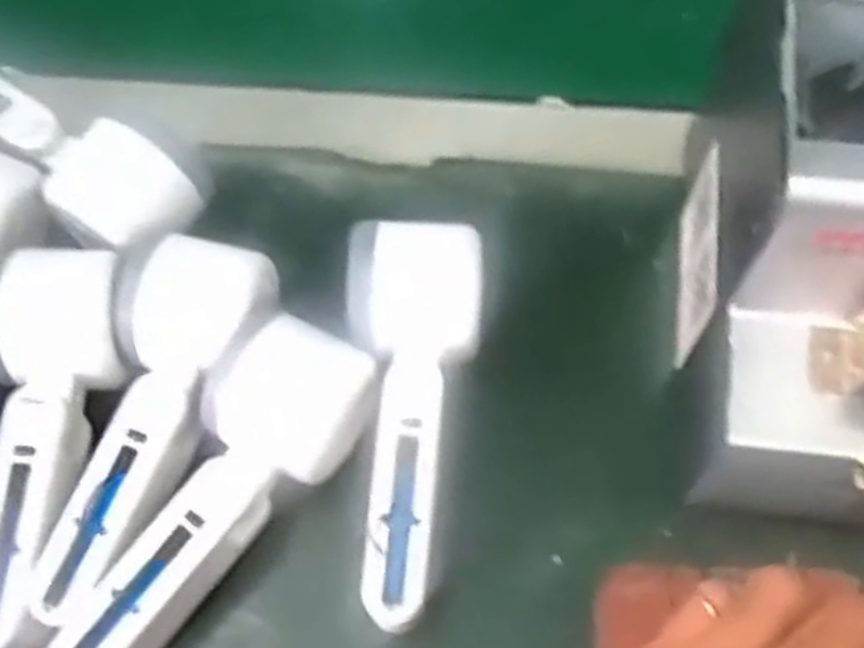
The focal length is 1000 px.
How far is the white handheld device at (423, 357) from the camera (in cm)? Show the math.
Edges: (404, 222), (404, 633)
True span ≈ 16.4 cm
Span in the image = 633 − 222 = 411 px
Depth = focal length × true span / span in the image = 1000 × 16.4 / 411 = 39.9 cm
